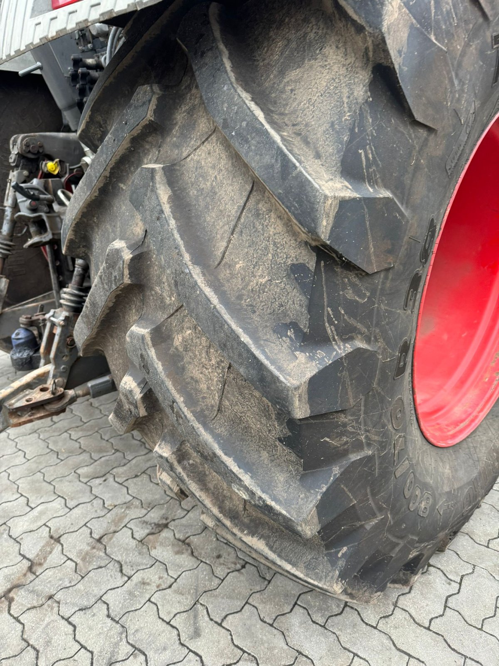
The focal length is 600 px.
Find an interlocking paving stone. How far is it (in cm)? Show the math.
Position in the image: (89, 589)
Endpoints: (59, 608), (119, 570)
Size in the image = √((119 - 59)² + (608 - 570)²) = 71 px
Physical size ≈ 14.0 cm
Distance = focal length · physical size / size in the image = 600 · 14.0 / 71 = 118.3 cm
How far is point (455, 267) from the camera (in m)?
1.327
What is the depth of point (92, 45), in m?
1.336
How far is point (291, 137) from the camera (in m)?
0.715
